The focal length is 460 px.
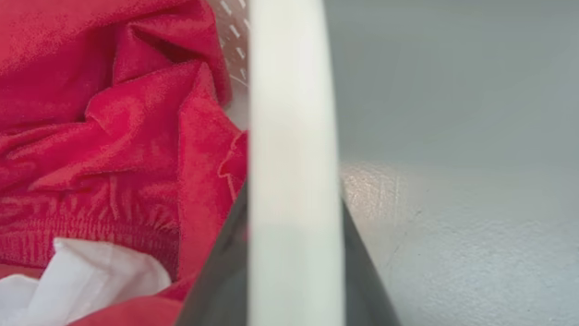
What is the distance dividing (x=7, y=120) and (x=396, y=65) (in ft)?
0.55

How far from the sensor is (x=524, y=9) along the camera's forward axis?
0.719 ft

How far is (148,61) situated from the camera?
0.544 feet

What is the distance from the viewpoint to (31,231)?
0.15 m

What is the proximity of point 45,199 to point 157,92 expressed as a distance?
0.167ft

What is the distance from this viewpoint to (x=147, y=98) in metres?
0.16

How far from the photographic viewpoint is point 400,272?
199 millimetres

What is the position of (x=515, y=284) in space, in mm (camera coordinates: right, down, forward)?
(96, 52, 187)

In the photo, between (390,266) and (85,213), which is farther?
(390,266)

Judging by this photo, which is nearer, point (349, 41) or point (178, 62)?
point (178, 62)

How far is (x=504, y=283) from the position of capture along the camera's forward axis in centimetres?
18.9

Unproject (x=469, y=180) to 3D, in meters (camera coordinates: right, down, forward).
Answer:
(0.083, 0.008, 0.206)

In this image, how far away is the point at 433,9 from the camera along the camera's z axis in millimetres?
228

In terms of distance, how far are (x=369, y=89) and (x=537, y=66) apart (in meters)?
0.08

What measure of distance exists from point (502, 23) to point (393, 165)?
8.9 cm

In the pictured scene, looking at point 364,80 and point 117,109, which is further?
point 364,80

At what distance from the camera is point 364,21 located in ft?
0.76

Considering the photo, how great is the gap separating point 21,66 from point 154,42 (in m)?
0.04

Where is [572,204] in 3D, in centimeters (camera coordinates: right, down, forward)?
(12.4, 1.8, 19.4)

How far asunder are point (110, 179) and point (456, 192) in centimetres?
14.6

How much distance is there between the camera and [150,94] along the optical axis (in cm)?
15.8
